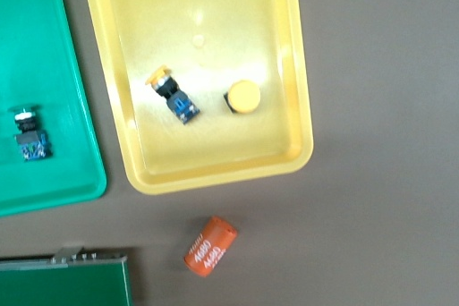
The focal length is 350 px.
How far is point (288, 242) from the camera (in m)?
0.53
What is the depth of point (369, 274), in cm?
53.7
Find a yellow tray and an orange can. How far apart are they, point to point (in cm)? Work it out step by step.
Yellow tray: at (221, 30), depth ~ 46.6 cm
Orange can: at (216, 236), depth ~ 49.9 cm
Gap across the image ~ 28.2 cm
Depth gap = 49.9 - 46.6 = 3.3 cm
Total distance = sqrt(gap across the image**2 + depth gap**2) = sqrt(28.2**2 + 3.3**2) = 28.4 cm
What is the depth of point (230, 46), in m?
0.47
